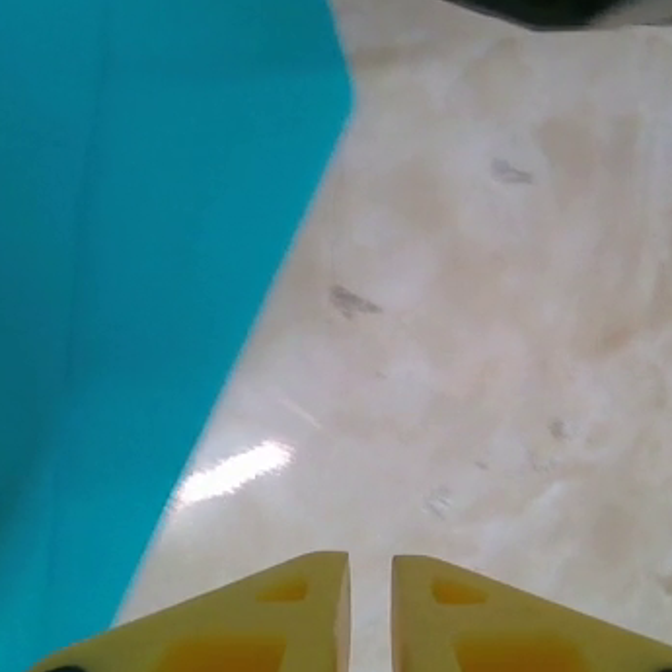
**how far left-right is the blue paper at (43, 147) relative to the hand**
Left by 5.0 centimeters

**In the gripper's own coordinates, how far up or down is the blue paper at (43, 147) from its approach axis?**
Up by 4.3 centimeters

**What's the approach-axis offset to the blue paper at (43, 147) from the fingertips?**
4.6 centimeters

